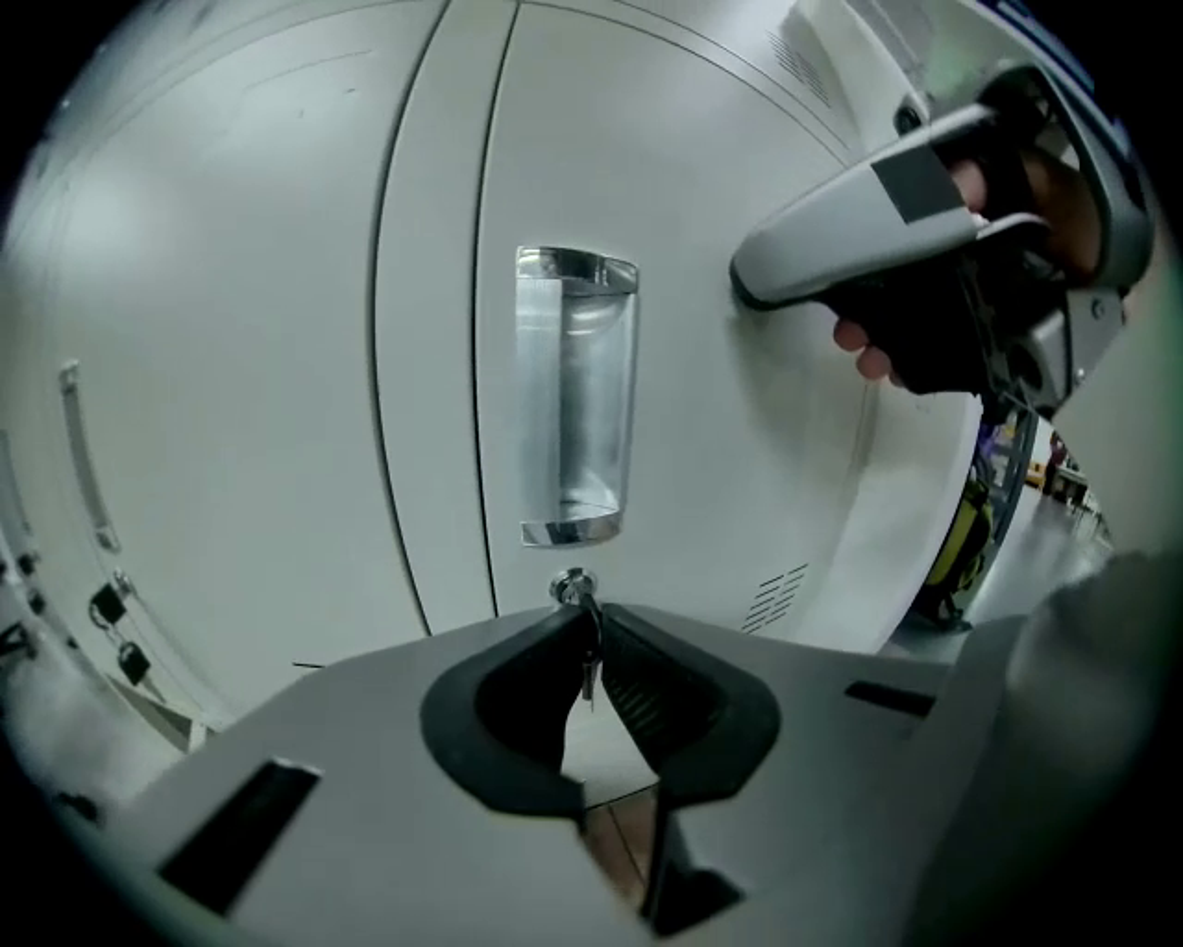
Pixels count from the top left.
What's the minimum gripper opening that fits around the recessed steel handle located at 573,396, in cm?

4.4cm.

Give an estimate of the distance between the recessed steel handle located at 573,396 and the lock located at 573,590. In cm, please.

9.4cm.

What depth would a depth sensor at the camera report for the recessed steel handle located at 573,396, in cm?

10.2cm.

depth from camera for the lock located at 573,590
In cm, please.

13.5cm.

